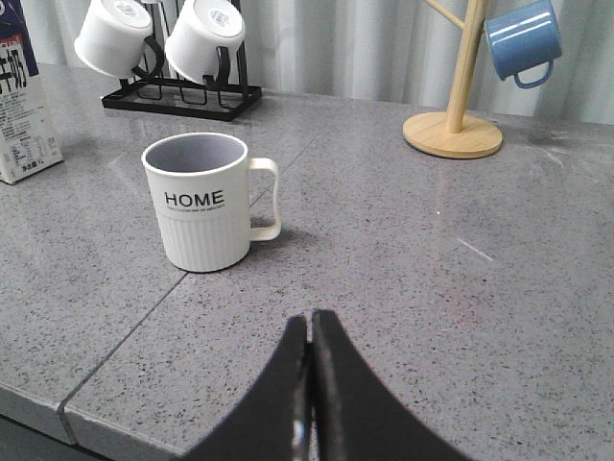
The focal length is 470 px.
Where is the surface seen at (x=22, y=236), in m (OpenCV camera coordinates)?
(-0.263, 0.016, 0.446)

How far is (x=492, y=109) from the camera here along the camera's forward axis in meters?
0.762

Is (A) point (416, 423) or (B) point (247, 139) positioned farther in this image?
(B) point (247, 139)

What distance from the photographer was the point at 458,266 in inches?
16.05

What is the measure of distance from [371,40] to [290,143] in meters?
0.250

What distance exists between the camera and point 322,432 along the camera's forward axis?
0.304ft

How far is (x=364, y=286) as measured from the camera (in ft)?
1.263

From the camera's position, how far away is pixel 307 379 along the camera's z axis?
0.294ft

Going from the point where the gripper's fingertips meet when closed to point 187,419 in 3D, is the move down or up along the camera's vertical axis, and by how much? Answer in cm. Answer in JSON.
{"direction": "down", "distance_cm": 8.8}

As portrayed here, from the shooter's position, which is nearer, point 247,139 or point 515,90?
point 247,139

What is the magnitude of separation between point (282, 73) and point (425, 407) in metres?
0.662

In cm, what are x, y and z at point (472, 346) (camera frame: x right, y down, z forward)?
(11.8, 8.9, 33.3)

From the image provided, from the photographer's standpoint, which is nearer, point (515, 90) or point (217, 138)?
point (217, 138)

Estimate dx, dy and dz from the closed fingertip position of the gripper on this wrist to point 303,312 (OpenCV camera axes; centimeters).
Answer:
(-0.3, 3.9, 24.4)

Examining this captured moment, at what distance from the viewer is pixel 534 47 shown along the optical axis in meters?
0.523

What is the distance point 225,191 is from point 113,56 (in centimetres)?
42.5

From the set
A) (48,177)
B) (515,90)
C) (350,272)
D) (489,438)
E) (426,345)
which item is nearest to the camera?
(489,438)

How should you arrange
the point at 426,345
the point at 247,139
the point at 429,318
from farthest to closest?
the point at 247,139, the point at 429,318, the point at 426,345

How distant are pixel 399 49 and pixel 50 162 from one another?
53.9cm

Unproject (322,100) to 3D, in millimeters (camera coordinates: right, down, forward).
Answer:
(30, -194, 771)

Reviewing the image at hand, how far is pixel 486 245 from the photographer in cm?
43.3

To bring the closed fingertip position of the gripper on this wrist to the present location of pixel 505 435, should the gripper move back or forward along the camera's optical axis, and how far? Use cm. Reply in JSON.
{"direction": "forward", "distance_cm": 15.9}

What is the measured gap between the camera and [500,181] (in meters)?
0.535

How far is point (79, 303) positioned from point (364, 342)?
22.1cm

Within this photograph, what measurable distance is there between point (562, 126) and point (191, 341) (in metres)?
0.602

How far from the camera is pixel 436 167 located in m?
0.568

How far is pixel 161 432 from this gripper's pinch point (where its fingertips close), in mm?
205
